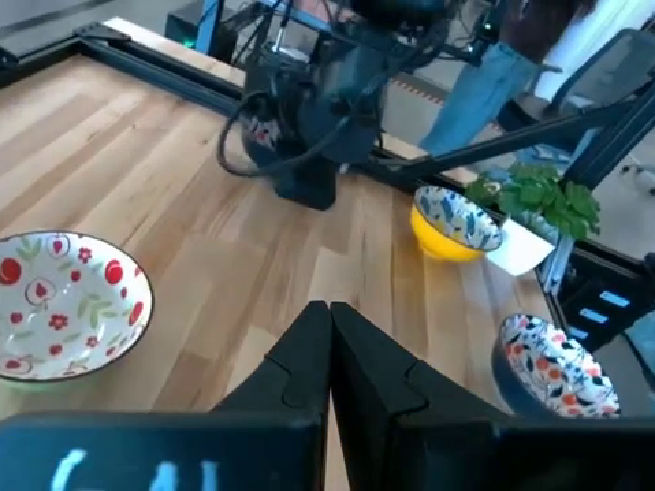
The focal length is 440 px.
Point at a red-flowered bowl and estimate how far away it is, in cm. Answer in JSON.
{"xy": [47, 301], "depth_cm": 32.3}
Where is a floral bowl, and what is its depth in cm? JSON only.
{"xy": [551, 376], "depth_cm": 44.9}
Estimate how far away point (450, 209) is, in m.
0.602
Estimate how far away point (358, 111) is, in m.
0.345
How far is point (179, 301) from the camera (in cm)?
38.1
